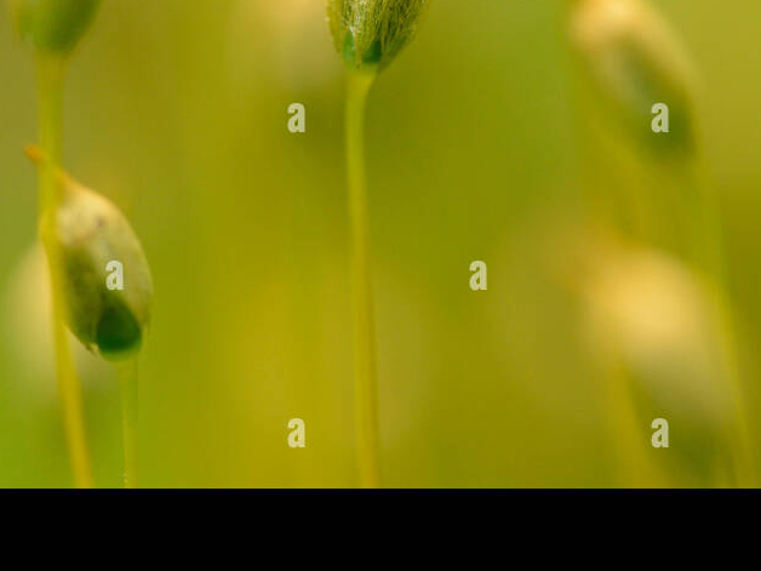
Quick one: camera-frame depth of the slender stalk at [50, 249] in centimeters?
5.6
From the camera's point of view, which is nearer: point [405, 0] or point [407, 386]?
point [405, 0]
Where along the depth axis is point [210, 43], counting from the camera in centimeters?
8.4
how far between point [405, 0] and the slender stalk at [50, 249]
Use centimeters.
1.0
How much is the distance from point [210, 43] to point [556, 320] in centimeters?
1.6
